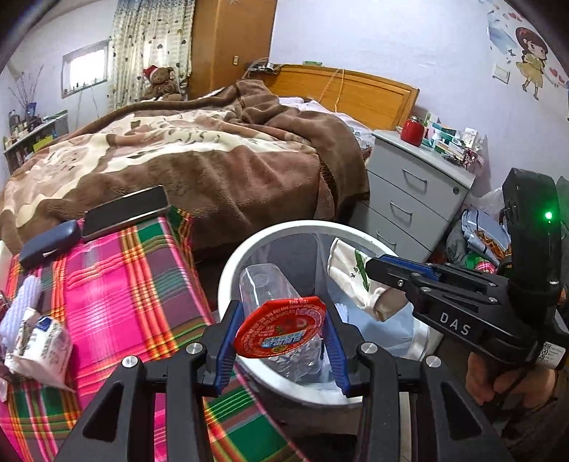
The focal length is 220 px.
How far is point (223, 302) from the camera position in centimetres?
19.7

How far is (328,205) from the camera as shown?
2.347 ft

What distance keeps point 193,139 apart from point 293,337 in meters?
0.743

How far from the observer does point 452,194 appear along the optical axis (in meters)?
0.556

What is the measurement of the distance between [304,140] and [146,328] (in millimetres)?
748

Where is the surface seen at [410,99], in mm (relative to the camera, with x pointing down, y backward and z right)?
(-656, -816, 608)

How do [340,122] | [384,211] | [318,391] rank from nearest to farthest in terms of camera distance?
1. [318,391]
2. [340,122]
3. [384,211]

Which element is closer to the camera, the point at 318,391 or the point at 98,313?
the point at 318,391

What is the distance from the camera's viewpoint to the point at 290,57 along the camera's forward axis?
1398 mm

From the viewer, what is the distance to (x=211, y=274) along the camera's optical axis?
1.877ft

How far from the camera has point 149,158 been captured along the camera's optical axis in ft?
1.677

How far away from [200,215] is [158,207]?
0.210m

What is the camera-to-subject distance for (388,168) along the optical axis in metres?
0.713

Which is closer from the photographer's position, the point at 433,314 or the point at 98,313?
the point at 433,314

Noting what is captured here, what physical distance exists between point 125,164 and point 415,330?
734mm

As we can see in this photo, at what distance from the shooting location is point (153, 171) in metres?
0.474

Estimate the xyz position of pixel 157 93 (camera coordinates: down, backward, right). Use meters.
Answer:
(-1.463, -1.716, -1.298)

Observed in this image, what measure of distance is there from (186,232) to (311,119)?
64.6 cm

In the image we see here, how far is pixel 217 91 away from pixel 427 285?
66.44 inches

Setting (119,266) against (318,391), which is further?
(119,266)

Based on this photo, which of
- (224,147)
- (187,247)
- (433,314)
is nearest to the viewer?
(433,314)

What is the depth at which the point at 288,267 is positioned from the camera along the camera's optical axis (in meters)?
0.331

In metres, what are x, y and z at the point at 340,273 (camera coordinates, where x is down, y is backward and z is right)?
(0.041, -0.209, 0.055)
